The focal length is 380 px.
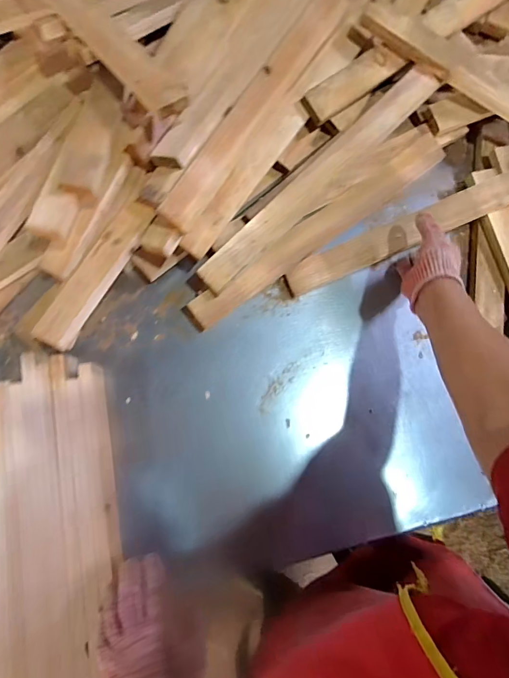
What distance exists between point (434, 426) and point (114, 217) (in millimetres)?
590

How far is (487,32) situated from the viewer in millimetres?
736

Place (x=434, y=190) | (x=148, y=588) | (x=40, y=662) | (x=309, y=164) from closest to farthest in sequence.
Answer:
(x=148, y=588) → (x=40, y=662) → (x=309, y=164) → (x=434, y=190)

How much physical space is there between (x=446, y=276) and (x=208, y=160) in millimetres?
361

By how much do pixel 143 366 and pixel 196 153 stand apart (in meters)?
0.33

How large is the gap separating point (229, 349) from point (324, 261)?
217 mm

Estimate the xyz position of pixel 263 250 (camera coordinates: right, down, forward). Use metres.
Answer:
(0.014, -0.135, 0.589)

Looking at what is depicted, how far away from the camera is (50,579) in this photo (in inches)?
19.43

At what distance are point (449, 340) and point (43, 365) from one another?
0.54m

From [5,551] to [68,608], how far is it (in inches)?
4.35

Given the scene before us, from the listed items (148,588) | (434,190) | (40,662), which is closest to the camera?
(148,588)

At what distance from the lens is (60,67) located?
2.192 feet

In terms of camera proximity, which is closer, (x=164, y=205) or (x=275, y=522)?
(x=164, y=205)

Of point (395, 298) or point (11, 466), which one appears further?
point (395, 298)

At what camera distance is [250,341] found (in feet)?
2.08

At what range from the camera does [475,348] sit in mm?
412

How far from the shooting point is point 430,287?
51.0 cm

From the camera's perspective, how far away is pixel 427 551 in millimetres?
599

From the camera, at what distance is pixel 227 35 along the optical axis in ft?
1.85

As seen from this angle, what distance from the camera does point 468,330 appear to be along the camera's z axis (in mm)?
431

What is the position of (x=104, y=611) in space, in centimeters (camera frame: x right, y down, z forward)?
(-17.0, 30.8, 43.3)

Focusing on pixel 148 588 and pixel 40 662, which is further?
pixel 40 662

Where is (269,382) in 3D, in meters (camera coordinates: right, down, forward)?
(0.024, 0.071, 0.625)
